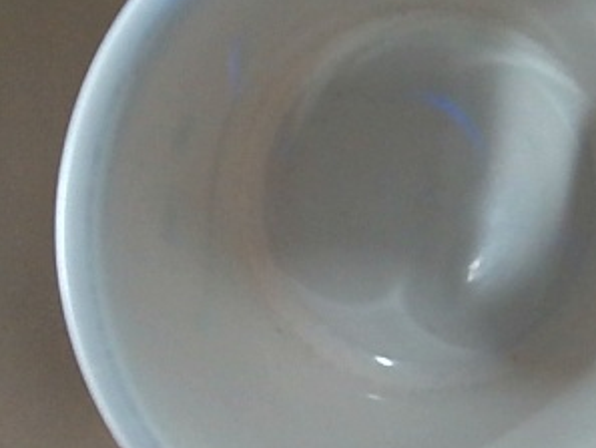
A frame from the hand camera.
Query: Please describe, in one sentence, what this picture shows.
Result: The picture shows a close-up view into a glossy, whitish, round vessel resembling a cup or mug, set against a plain brownish background.
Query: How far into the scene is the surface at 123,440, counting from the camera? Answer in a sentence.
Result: I'd estimate 96 mm.
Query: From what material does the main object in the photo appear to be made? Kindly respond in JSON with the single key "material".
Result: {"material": "glazed ceramic or porcelain"}
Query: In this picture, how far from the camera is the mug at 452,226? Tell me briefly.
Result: 175 mm, roughly.
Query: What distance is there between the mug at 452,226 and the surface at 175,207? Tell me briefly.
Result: Estimated: 72 mm.
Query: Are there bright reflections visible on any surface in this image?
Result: Yes, bright reflections are visible.
